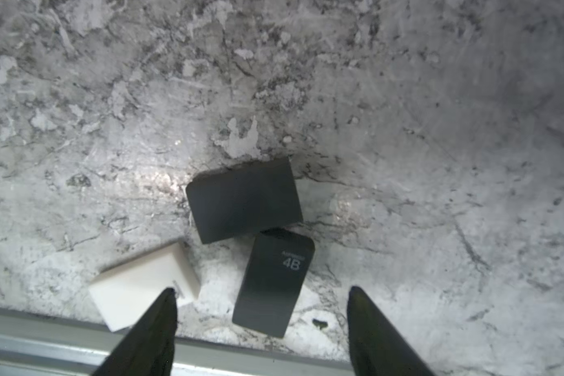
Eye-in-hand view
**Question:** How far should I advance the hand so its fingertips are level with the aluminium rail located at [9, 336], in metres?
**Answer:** 0.024 m

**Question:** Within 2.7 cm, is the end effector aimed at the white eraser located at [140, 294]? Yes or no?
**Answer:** no

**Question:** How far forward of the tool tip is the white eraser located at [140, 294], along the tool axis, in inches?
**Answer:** 0.8 in

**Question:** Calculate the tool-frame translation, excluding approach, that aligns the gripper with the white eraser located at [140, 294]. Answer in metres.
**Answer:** left 0.056 m and down 0.022 m

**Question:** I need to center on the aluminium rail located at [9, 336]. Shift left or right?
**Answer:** left

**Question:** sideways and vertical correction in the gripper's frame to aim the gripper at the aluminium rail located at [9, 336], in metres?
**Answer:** left 0.134 m and down 0.058 m

